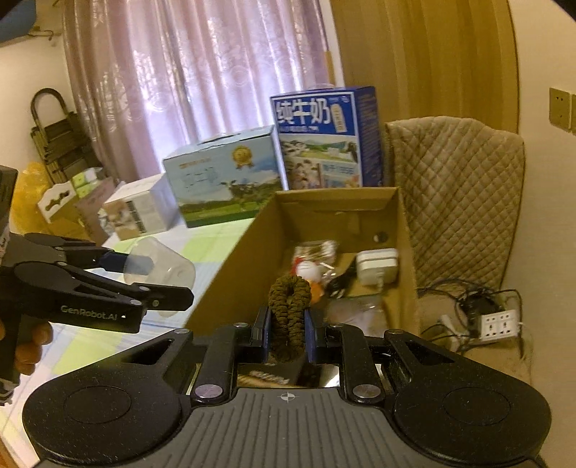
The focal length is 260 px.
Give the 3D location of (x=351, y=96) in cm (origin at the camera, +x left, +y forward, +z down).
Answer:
(-11.5, 42.5, -27.8)

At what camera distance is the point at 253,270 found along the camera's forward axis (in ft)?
1.248

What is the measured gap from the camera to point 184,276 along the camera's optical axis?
19.8 centimetres

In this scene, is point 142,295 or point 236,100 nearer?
point 142,295

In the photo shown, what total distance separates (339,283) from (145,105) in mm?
1683

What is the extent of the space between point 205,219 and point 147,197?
6.86 inches

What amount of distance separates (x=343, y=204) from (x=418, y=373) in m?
0.387

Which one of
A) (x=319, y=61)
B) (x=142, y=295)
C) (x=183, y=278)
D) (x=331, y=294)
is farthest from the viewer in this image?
(x=319, y=61)

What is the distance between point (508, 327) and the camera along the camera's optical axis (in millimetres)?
490

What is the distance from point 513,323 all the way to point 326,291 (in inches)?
21.18

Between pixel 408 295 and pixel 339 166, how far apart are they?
35.5 centimetres

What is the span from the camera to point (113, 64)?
117.8 centimetres

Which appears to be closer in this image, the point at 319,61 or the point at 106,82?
the point at 319,61

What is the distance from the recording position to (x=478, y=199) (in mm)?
571

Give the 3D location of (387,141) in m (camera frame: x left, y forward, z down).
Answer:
(-0.227, 0.548, -0.244)

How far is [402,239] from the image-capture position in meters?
0.345

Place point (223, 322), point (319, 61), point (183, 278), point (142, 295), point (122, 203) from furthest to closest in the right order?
1. point (319, 61)
2. point (122, 203)
3. point (223, 322)
4. point (183, 278)
5. point (142, 295)

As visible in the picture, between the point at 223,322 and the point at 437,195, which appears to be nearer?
the point at 223,322

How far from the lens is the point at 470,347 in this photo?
564 mm

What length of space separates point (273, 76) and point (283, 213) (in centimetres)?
114.9

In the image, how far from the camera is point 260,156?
57.0 cm

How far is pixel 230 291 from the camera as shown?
1.064 ft

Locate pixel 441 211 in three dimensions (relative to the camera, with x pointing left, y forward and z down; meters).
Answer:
(-0.391, 0.604, -0.097)
